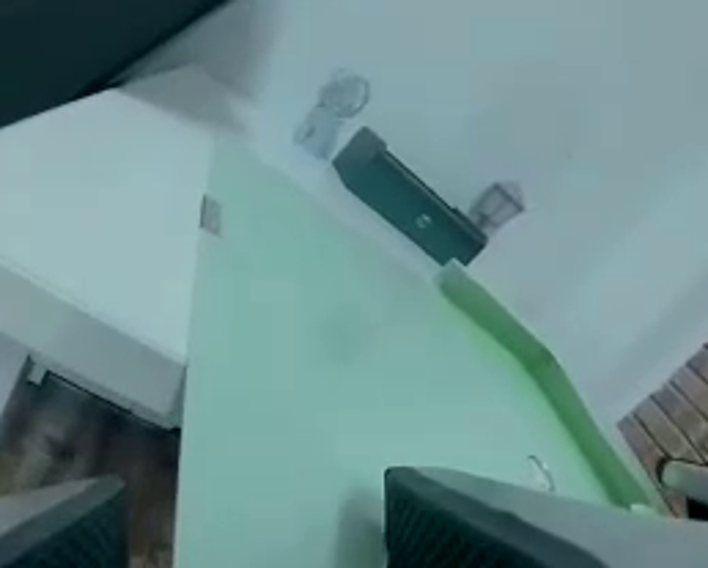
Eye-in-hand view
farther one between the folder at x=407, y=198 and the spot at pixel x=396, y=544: folder at x=407, y=198
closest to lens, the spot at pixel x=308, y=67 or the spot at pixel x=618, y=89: spot at pixel x=308, y=67
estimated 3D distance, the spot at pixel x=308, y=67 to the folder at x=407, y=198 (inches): 10.1
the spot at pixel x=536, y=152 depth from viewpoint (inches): 29.9
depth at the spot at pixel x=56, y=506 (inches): 2.3
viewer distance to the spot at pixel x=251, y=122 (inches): 18.9
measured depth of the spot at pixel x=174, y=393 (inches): 4.1
